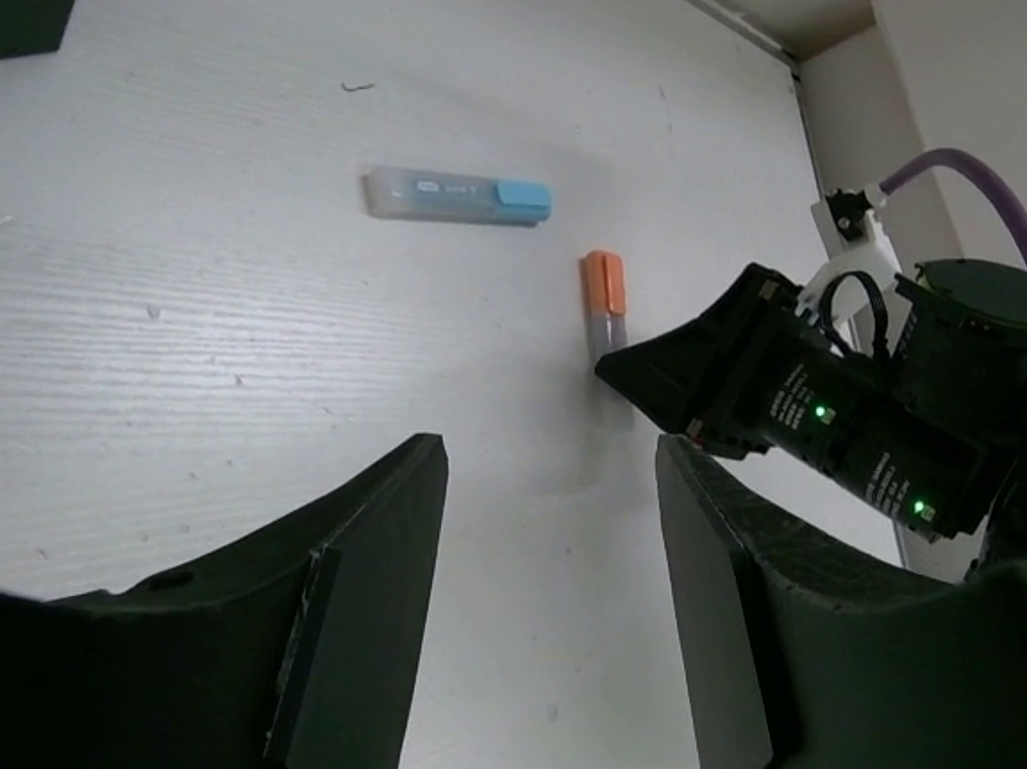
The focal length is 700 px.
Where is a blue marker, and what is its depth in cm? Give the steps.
Pixel: (402, 191)
Edges: (457, 220), (460, 175)
Size in the image = sqrt((460 - 457)^2 + (220 - 175)^2) = 45 px
Real size ≈ 2.4 cm
Distance = focal length * real size / size in the image = 700 * 2.4 / 45 = 37.3 cm
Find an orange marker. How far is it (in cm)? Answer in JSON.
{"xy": [601, 266], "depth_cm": 44.3}
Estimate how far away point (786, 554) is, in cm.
8.2
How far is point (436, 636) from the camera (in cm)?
32.4
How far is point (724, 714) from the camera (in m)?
0.08
